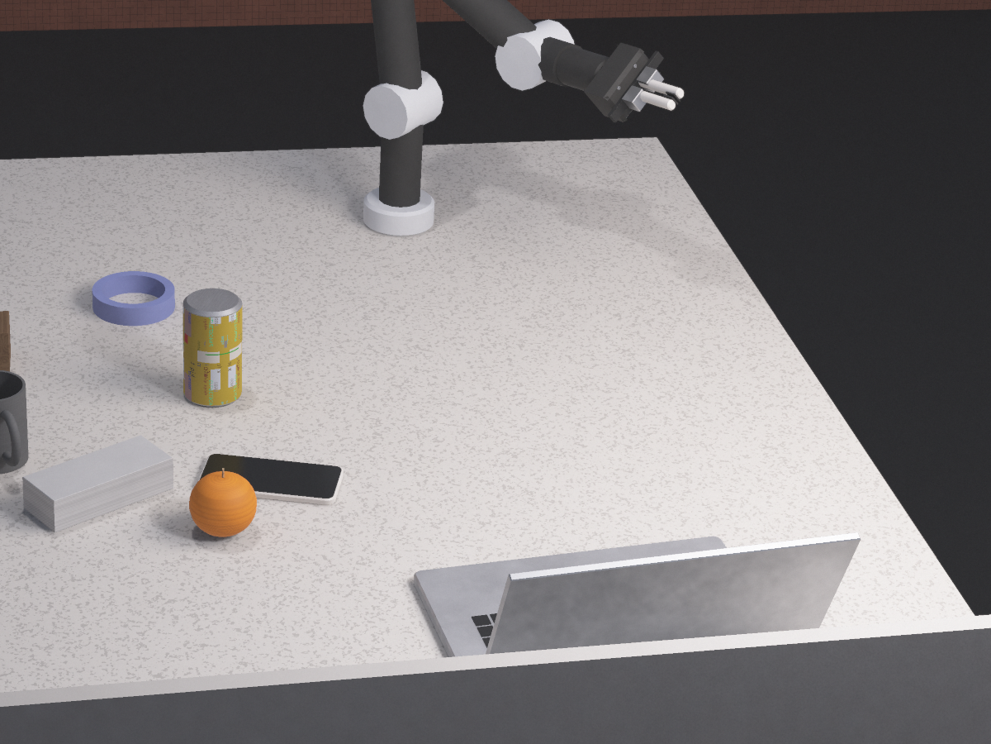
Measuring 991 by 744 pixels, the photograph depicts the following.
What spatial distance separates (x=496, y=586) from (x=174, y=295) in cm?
71.1

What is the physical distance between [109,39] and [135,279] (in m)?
3.29

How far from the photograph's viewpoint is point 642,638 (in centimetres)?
230.3

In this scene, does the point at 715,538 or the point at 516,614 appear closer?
the point at 516,614

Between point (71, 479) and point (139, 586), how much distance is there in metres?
0.16

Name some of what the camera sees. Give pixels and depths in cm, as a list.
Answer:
- phone [282,478]: 266.1 cm
- laptop [635,593]: 223.6 cm

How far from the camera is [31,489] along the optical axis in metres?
2.57

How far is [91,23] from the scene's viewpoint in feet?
20.49

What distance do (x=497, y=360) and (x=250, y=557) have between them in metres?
0.52

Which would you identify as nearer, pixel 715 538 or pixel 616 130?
pixel 715 538

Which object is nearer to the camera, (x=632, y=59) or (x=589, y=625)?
(x=589, y=625)

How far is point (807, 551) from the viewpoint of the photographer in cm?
225.3

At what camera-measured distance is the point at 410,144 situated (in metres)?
3.18

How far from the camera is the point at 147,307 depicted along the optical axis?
116.41 inches

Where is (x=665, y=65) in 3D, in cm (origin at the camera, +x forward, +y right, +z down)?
(625.3, 42.8, -77.2)

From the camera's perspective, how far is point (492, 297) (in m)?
3.08

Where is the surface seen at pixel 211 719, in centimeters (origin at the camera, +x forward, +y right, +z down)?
(208.5, -23.9, 29.2)

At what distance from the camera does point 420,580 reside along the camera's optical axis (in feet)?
8.19
